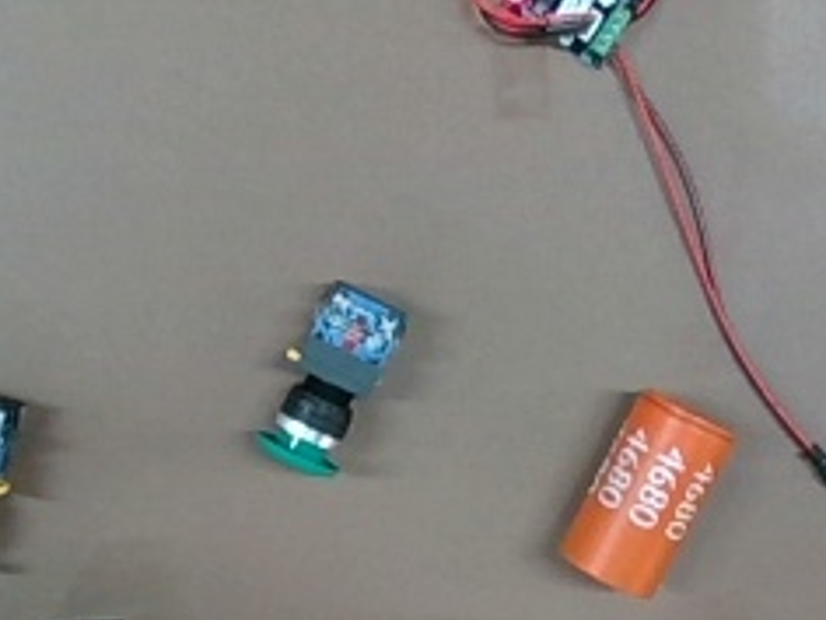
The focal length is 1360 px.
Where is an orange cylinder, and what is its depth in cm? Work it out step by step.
Pixel: (663, 460)
Opposite edges: (602, 579), (691, 411)
Apparent span = √((691 - 602)² + (579 - 411)²) = 190 px
Actual span ≈ 7.8 cm
Depth = focal length · actual span / apparent span = 1360 · 7.8 / 190 = 55.8 cm
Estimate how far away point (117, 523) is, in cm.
59.5
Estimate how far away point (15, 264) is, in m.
0.57
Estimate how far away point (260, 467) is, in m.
0.59
